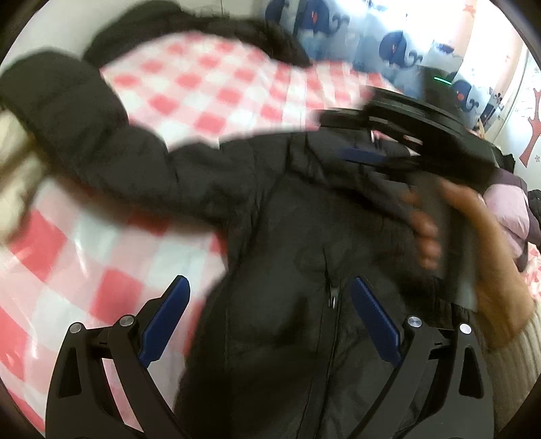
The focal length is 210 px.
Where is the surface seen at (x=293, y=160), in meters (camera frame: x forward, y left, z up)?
(0.286, -0.035, 0.085)

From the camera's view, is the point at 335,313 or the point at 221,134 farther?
the point at 221,134

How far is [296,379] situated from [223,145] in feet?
0.94

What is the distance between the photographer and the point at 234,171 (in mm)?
247

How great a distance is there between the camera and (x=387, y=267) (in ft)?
0.60

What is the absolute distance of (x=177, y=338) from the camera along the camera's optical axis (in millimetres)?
162

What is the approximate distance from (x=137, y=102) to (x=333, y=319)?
0.45 meters

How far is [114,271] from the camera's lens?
0.17 meters

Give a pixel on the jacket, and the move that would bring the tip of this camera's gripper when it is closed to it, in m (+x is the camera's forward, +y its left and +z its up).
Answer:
[304, 236], offset (0.056, -0.032, 0.021)

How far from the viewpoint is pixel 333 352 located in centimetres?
13.3

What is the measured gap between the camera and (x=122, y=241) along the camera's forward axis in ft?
0.63

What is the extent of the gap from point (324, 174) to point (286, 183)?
5.7 cm

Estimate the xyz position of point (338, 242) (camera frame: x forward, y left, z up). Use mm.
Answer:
(192, -67, -21)

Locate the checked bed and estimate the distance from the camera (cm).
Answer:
(210, 88), 41.3 cm

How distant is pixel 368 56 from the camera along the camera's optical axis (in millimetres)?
702

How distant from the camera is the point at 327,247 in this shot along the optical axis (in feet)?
0.61

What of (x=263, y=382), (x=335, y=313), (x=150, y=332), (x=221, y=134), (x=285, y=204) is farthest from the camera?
(x=221, y=134)

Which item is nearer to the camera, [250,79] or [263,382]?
[263,382]

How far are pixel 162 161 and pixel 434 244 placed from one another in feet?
0.93
